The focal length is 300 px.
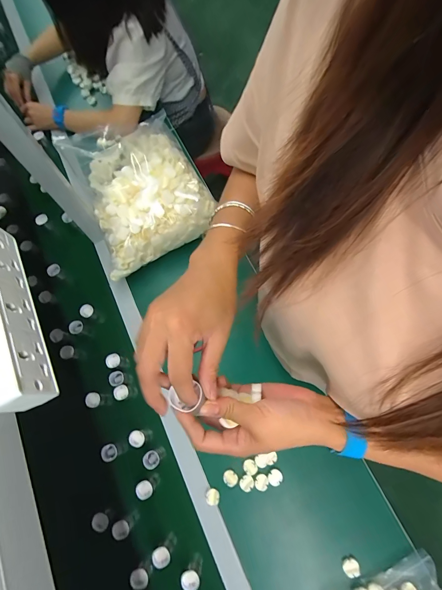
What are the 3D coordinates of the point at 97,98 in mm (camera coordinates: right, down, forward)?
(-401, -637, 980)

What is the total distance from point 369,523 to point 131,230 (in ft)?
2.47

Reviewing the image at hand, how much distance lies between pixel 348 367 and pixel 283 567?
55.8 cm

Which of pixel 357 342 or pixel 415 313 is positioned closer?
pixel 415 313

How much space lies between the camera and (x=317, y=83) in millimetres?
183

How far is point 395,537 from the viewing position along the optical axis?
56.6 cm

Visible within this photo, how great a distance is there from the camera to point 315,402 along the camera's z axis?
281mm

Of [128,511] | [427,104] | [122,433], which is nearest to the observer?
[427,104]

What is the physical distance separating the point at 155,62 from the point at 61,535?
1096mm

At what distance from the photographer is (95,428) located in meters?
0.66

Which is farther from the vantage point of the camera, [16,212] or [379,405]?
[16,212]

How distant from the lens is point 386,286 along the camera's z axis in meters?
0.18

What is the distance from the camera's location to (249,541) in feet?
1.84

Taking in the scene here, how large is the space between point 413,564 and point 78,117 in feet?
4.16

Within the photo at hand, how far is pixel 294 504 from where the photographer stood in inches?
23.32

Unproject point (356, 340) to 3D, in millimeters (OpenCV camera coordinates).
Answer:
(91, 30, 204)

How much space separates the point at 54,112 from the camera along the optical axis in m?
0.85

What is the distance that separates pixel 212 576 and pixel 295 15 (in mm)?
823

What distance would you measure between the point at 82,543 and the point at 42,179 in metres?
0.69

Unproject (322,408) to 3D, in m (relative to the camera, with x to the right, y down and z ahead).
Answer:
(0.094, 0.105, 0.279)

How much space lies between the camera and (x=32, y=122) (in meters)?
0.89

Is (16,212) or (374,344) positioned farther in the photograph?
(16,212)

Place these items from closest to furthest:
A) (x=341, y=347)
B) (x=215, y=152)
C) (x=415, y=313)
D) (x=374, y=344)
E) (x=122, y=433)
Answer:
(x=415, y=313)
(x=374, y=344)
(x=341, y=347)
(x=122, y=433)
(x=215, y=152)
